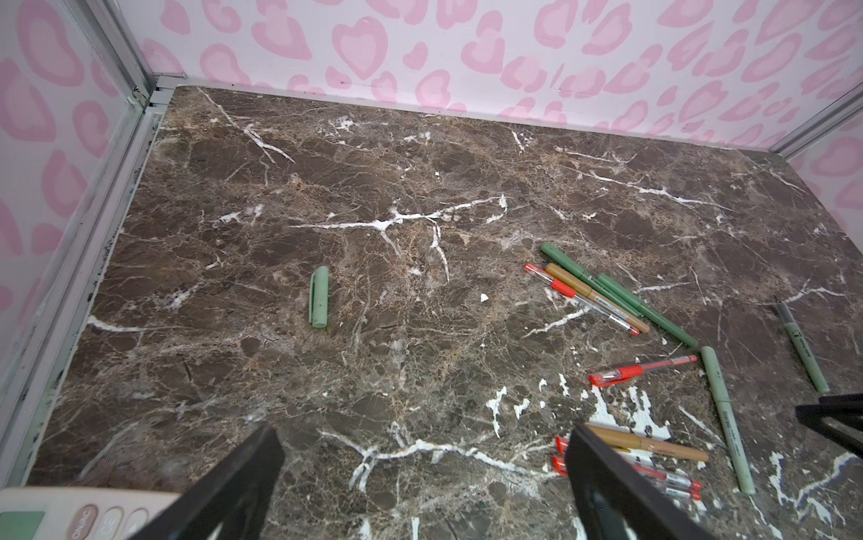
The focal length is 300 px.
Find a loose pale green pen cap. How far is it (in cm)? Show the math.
Location: (318, 296)
Opposite edges: (317, 328), (319, 267)
Apparent size = sqrt((319 - 317)^2 + (328 - 267)^2) = 61 px
Real size: about 5.9 cm
Distance = focal length * real size / apparent size = 300 * 5.9 / 61 = 29.0 cm
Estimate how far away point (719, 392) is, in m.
0.340
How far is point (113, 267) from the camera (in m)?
0.278
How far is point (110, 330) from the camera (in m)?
0.256
